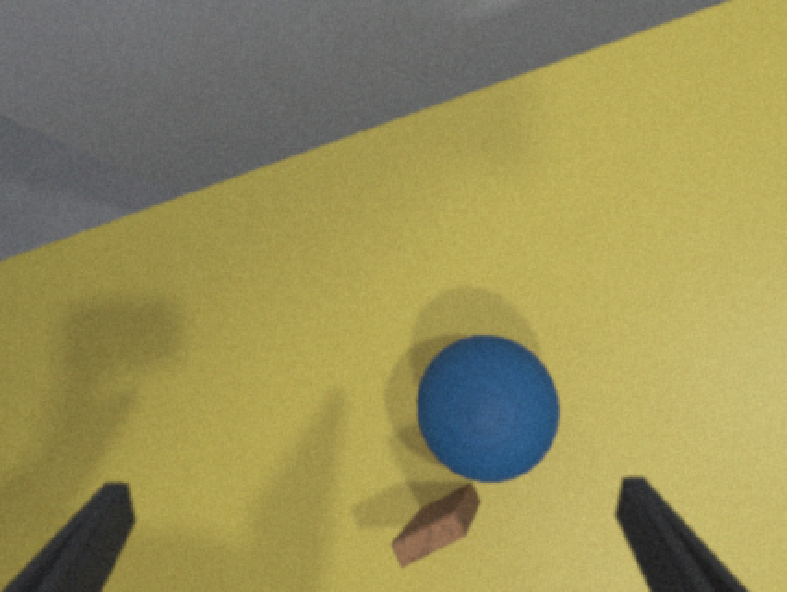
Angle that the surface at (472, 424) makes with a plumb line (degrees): 79 deg
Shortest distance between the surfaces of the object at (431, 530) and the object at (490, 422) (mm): 7 mm
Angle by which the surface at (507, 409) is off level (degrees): 20 deg
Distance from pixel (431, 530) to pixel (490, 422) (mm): 42 mm
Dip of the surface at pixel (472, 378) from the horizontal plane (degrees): 25 deg
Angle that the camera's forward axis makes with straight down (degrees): 15 deg
